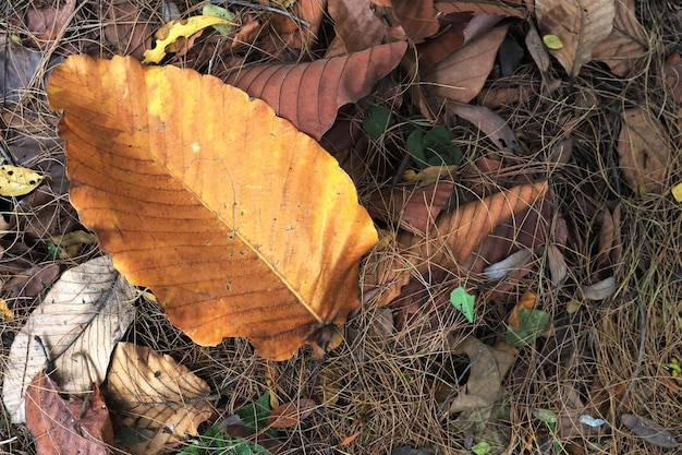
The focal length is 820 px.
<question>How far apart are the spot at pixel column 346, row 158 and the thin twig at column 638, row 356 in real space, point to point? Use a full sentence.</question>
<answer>The spot at pixel column 346, row 158 and the thin twig at column 638, row 356 are 25.9 centimetres apart.</answer>
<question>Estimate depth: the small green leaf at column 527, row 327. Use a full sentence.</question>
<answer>As far as I can tell, the small green leaf at column 527, row 327 is 57.1 centimetres from the camera.</answer>
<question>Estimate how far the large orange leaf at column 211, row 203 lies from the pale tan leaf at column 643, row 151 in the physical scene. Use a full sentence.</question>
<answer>The direct distance between the pale tan leaf at column 643, row 151 and the large orange leaf at column 211, row 203 works out to 31.7 centimetres.</answer>
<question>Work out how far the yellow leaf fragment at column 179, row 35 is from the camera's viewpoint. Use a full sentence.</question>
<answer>The yellow leaf fragment at column 179, row 35 sits 55.2 centimetres from the camera.</answer>
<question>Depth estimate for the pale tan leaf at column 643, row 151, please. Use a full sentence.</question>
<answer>The pale tan leaf at column 643, row 151 lies at roughly 59.7 centimetres from the camera.</answer>
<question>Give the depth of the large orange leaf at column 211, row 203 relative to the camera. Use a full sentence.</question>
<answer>The picture puts the large orange leaf at column 211, row 203 at a depth of 50.7 centimetres.</answer>
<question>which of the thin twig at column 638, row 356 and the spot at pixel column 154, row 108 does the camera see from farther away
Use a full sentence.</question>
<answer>Measured from the camera, the farther of the thin twig at column 638, row 356 and the spot at pixel column 154, row 108 is the thin twig at column 638, row 356.</answer>
